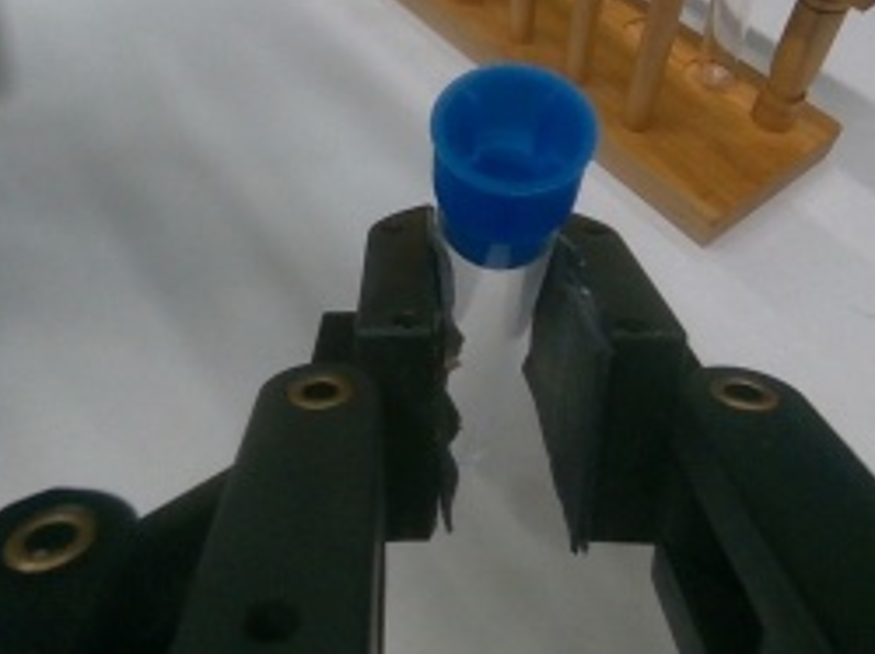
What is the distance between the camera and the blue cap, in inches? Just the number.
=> 2.7
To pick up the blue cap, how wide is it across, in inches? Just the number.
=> 0.5
